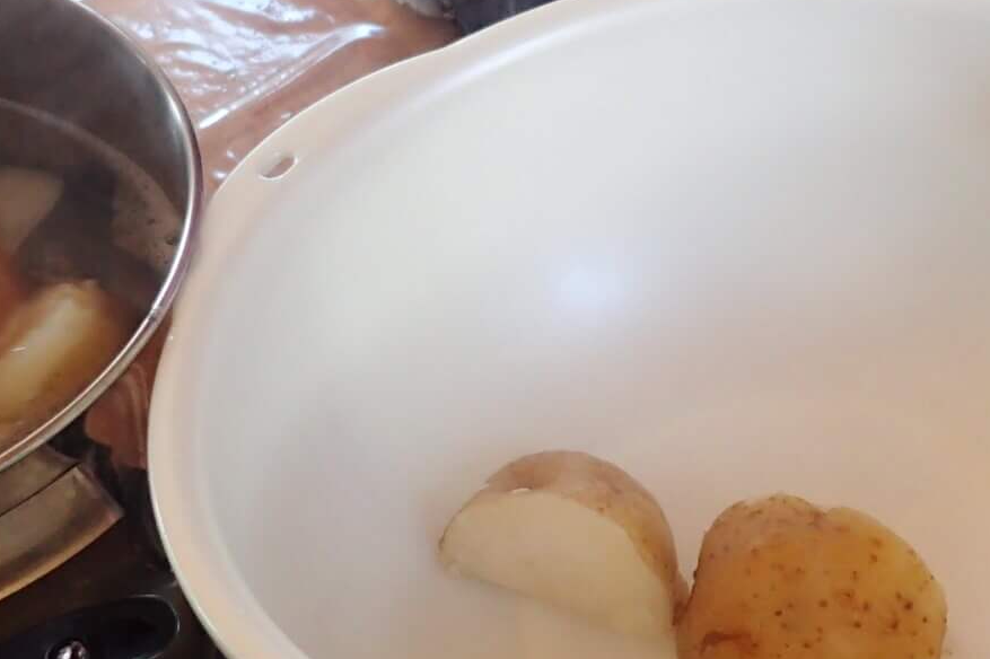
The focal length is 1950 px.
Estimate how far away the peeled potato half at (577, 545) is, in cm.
56.5
